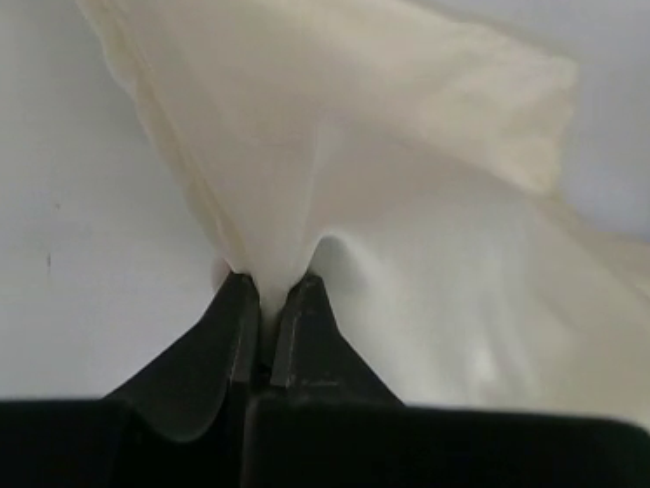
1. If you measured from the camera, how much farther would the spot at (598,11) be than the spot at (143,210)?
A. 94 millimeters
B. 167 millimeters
B. 167 millimeters
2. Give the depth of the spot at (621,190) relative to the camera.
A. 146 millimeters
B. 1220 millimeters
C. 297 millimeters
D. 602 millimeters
D. 602 millimeters
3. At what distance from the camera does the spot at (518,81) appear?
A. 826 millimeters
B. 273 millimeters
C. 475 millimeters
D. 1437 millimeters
C. 475 millimeters
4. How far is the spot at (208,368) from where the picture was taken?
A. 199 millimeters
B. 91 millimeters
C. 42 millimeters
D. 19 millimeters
B. 91 millimeters
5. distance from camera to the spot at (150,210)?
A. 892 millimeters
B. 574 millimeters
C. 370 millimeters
C. 370 millimeters
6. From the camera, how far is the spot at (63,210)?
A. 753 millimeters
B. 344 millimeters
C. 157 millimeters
B. 344 millimeters
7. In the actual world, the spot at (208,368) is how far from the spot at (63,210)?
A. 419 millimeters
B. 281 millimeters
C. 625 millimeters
B. 281 millimeters
